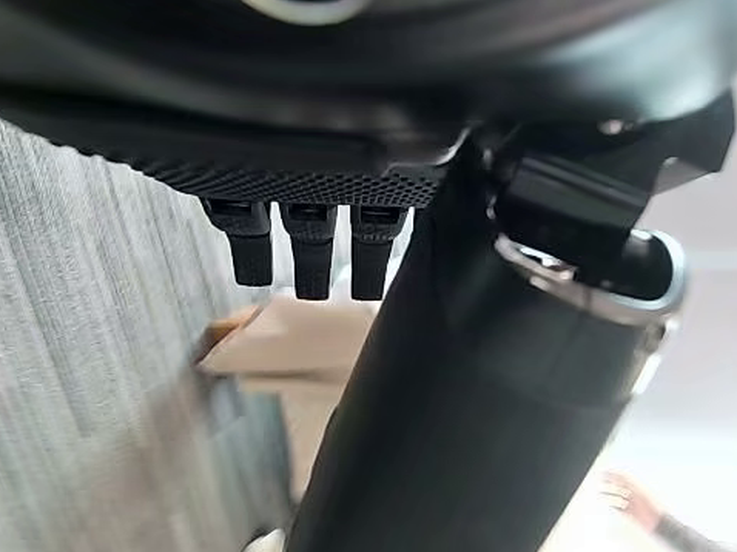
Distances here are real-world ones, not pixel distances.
### Estimate the distance that separates the spot at (560, 232) and the spot at (366, 384). No need to be exact.
The distance of the spot at (560, 232) from the spot at (366, 384) is about 5 cm.

### Estimate the distance that separates the spot at (552, 84) and the spot at (526, 517). No need to be exact.
The distance of the spot at (552, 84) from the spot at (526, 517) is about 7 cm.

### Estimate the distance that separates the spot at (151, 364) and the spot at (125, 96). No need to be exact.
The distance of the spot at (151, 364) from the spot at (125, 96) is about 87 cm.

### depth of the spot at (151, 364)
No need to be exact.
Looking through the camera, the spot at (151, 364) is about 83 cm away.

### Which of the spot at (560, 232) and the spot at (552, 84) is at the greater distance from the camera?
Between the spot at (560, 232) and the spot at (552, 84), the greater distance from the camera belongs to the spot at (560, 232).

### How far into the scene is the spot at (125, 96), counting from the camera? No need to be exact.
The range from the camera to the spot at (125, 96) is 6 cm.

### What depth would a depth sensor at the camera report for the spot at (501, 329)? No need to be exact.
Relative to the camera, the spot at (501, 329) sits at a depth of 8 cm.

### Find the depth of the spot at (366, 384). No need to be exact.
The spot at (366, 384) lies at roughly 10 cm from the camera.

